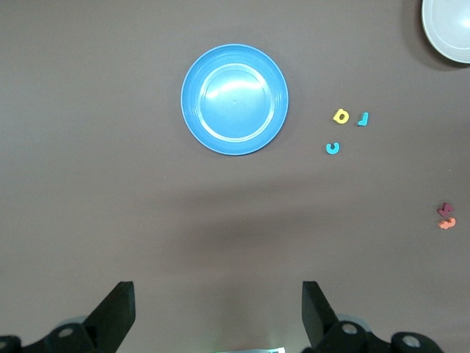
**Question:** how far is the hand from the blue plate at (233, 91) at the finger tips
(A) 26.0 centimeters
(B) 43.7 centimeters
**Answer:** (B) 43.7 centimeters

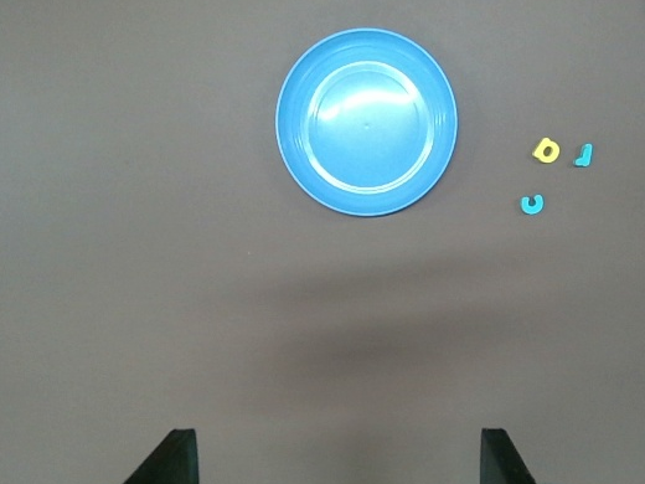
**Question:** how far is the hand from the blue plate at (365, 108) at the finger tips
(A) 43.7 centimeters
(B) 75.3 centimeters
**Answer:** (A) 43.7 centimeters

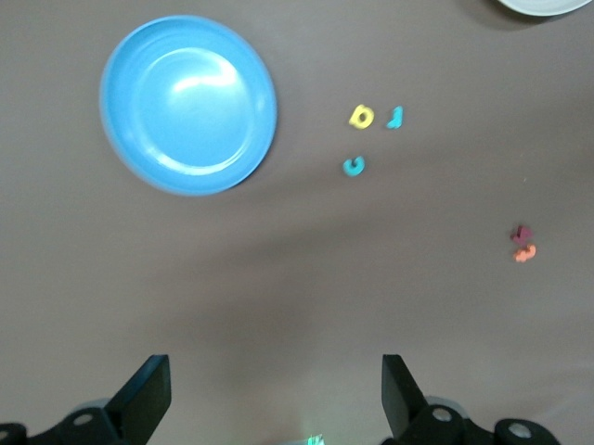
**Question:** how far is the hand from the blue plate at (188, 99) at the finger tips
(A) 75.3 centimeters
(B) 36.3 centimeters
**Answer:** (B) 36.3 centimeters

